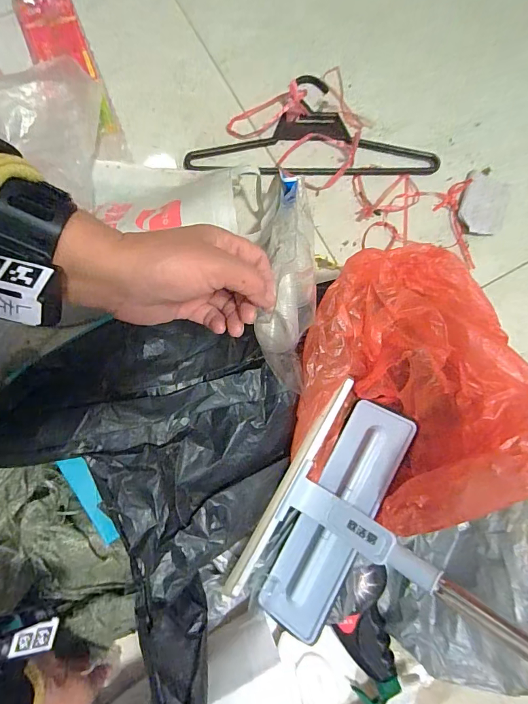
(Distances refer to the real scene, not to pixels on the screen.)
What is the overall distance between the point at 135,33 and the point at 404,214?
0.586m

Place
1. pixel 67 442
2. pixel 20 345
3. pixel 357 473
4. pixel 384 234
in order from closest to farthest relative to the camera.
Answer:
1. pixel 67 442
2. pixel 357 473
3. pixel 20 345
4. pixel 384 234

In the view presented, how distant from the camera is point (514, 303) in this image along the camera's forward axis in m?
0.618

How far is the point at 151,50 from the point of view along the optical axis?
0.689 metres

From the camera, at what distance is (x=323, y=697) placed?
1.566 feet

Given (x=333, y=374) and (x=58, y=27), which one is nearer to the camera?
(x=333, y=374)

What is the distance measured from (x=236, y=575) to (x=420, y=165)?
0.675 m

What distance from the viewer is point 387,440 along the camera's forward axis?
48.8 cm

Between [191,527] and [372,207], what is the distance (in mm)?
544

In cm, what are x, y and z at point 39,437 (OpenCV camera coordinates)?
(-22.8, 8.7, 38.7)

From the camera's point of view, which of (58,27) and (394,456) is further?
(58,27)

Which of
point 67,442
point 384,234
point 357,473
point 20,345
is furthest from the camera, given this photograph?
point 384,234

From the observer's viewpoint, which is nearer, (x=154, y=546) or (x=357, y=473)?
(x=154, y=546)

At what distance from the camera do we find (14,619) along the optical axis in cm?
32.6

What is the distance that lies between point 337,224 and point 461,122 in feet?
0.963

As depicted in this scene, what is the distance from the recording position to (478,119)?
674mm

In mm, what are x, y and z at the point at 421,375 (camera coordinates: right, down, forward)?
(172, 26, 421)

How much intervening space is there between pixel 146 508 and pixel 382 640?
1.124 feet

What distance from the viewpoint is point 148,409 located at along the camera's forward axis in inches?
16.20

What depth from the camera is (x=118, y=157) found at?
0.614 m

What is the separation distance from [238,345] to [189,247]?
19.7 cm

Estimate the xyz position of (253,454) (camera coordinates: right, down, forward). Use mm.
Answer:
(-12, 121, 448)

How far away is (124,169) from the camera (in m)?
0.606
